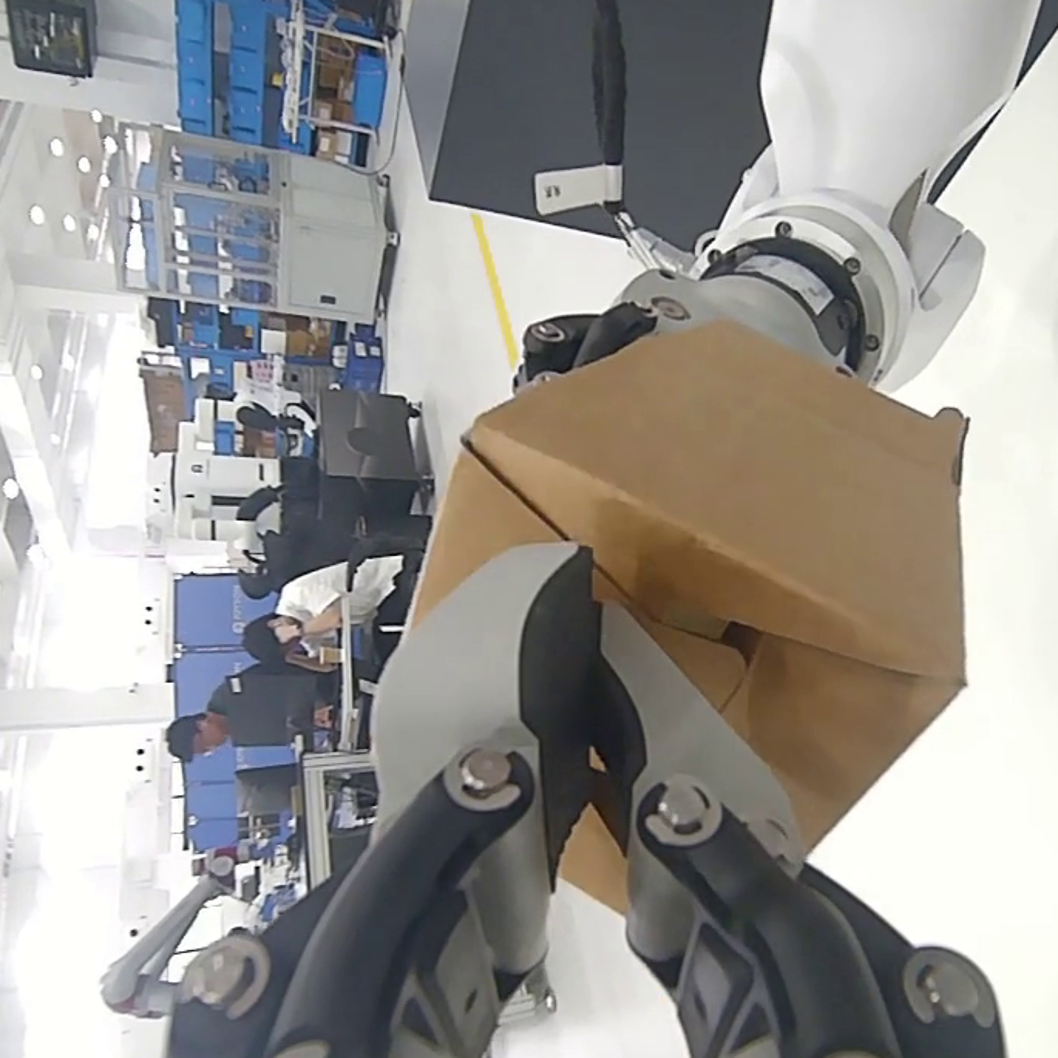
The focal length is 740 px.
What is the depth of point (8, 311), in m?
6.086
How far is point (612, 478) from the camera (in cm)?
12.0
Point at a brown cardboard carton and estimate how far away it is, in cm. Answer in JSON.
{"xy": [768, 513], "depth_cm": 12.5}
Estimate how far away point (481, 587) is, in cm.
11.4
